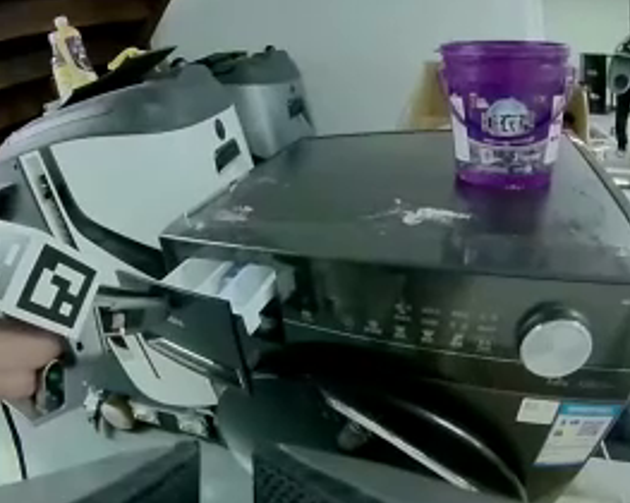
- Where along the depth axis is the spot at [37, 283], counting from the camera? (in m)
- 0.203 meters
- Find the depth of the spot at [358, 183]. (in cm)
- 55.6 centimeters
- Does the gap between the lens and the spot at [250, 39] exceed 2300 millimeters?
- Nope
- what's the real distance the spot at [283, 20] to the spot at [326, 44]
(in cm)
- 24.0 centimeters
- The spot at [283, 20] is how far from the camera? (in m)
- 1.558 meters
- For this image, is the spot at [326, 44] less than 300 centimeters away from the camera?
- Yep
